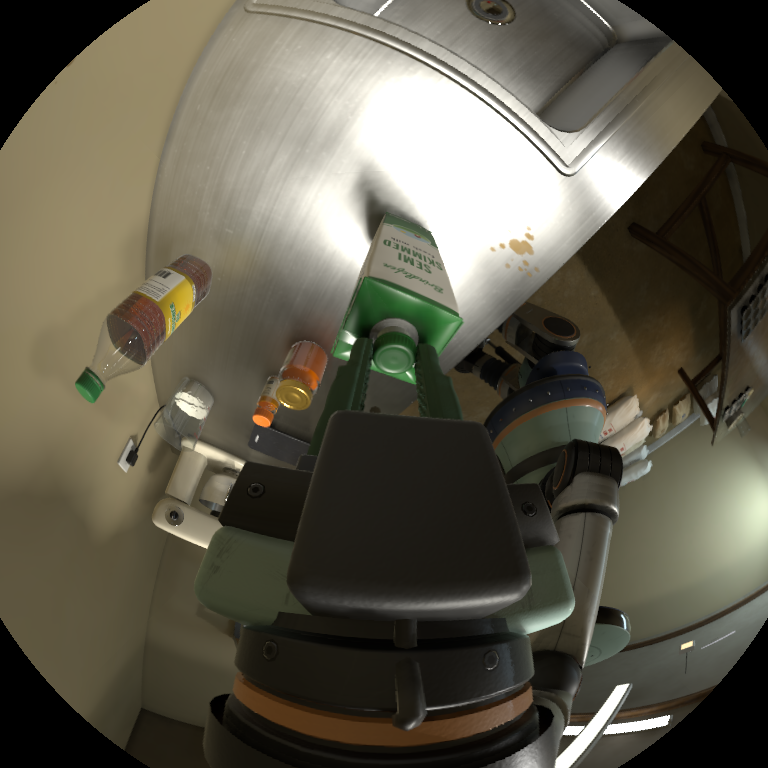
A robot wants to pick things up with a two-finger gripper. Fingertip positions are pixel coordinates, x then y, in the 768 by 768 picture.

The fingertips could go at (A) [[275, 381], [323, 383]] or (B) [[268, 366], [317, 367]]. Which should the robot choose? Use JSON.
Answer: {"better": "A", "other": "slips"}

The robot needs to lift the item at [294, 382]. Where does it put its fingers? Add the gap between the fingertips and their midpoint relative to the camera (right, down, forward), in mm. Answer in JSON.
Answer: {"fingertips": [[275, 381], [324, 385]], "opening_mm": 88, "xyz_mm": [-139, -1, 429]}

